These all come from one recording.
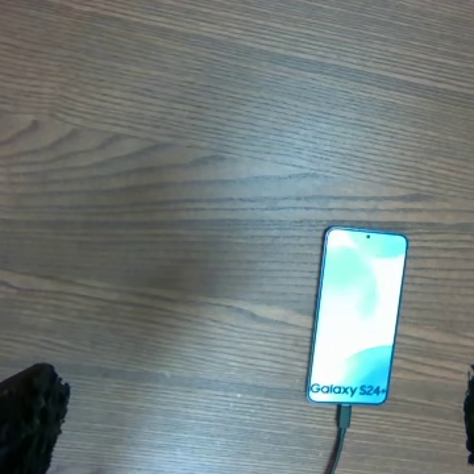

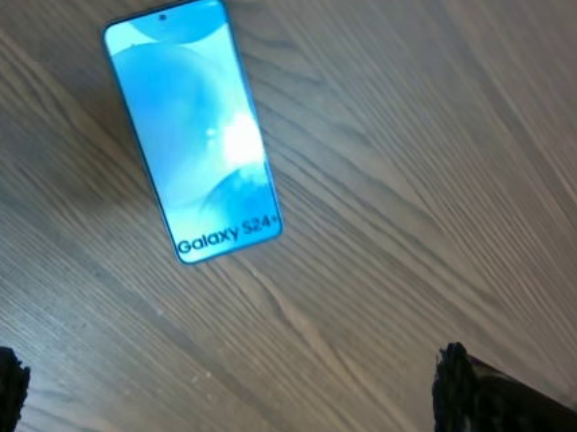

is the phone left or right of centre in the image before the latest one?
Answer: right
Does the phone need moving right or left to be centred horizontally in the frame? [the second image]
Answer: right
